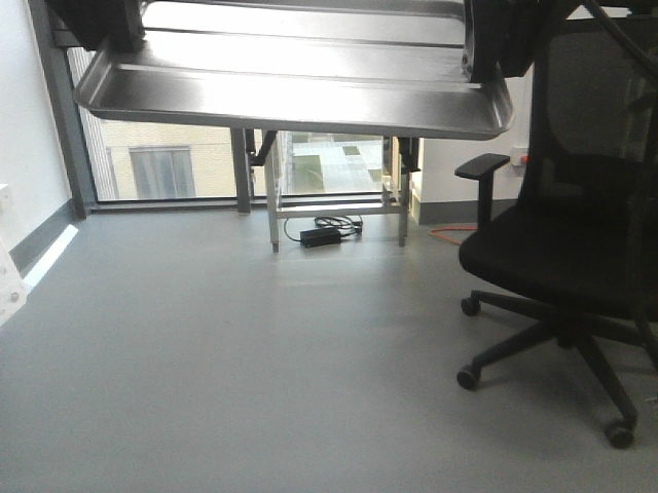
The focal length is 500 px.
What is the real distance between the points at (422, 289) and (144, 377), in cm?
99.6
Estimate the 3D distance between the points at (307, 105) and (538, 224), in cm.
130.1
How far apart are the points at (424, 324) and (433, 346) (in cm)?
12.9
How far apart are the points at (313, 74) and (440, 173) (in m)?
2.128
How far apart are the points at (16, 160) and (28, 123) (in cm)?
22.1
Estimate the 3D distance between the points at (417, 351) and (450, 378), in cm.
14.7
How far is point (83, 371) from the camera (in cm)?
147.9
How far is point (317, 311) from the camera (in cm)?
177.4
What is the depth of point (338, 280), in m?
1.932
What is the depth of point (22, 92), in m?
2.178
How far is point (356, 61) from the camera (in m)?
0.317
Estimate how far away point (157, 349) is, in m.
1.603
